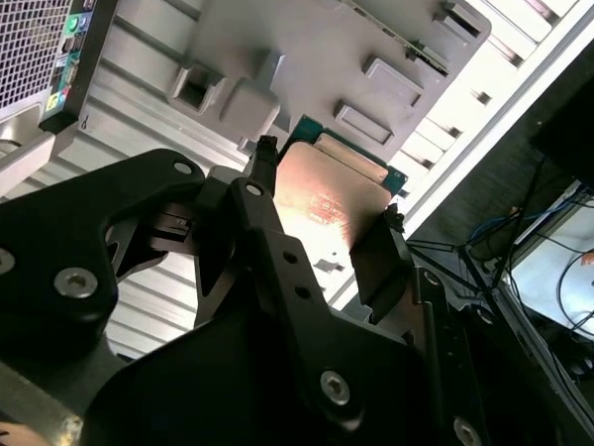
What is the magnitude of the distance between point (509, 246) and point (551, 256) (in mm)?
262

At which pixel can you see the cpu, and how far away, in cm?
(330, 199), 14.2 cm

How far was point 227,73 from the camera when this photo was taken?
13.87 inches

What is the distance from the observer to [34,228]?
6.8 cm

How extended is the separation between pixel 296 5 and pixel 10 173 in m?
0.258

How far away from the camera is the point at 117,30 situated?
33.9 centimetres

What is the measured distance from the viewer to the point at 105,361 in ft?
0.210

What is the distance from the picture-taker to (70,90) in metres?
0.347

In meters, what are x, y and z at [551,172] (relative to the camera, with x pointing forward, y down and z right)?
(1.319, -0.169, 0.859)

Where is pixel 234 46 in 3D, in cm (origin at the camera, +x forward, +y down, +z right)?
(34.0, -15.4, -5.5)

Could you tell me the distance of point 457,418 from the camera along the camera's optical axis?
0.069 metres

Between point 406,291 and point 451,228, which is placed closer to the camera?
point 406,291

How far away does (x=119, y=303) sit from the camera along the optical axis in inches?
20.20

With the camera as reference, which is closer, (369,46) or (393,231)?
(393,231)

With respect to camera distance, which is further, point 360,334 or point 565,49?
point 565,49

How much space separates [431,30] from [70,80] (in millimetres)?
312

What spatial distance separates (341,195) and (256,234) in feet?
0.197

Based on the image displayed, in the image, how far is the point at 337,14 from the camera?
326 millimetres
